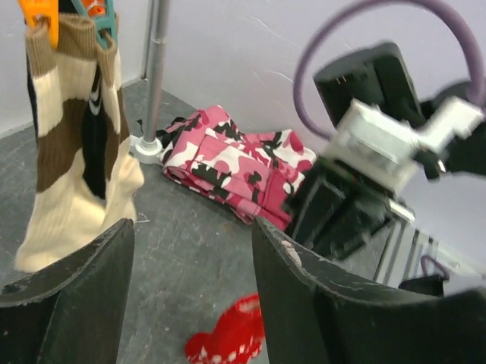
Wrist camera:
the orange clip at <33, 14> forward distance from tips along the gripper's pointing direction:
0.121 m
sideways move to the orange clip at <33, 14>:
0.094 m to the left
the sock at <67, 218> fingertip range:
0.219 m
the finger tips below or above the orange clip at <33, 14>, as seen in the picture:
below
